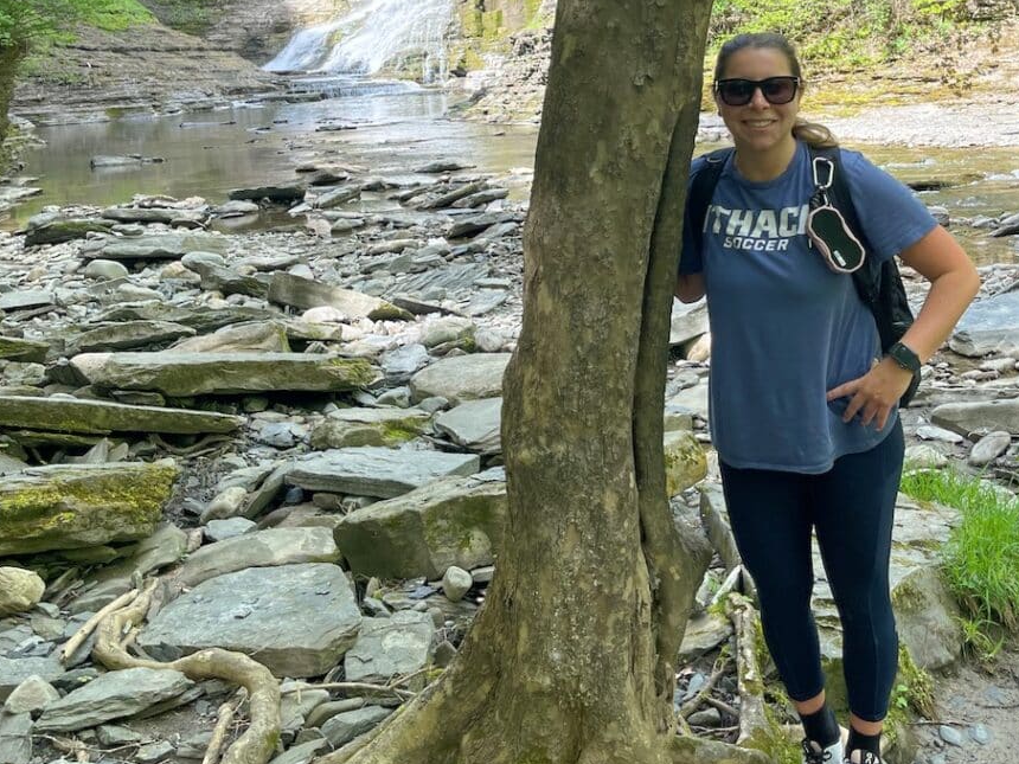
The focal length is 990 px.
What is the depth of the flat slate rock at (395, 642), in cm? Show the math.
Edges: (347, 650), (433, 650)
Real size ≈ 29.7 cm
Size in pixels = 433 − 347 = 86 px
Distance from the camera = focal length × real size ÷ size in pixels = 990 × 29.7 ÷ 86 = 341.9 cm
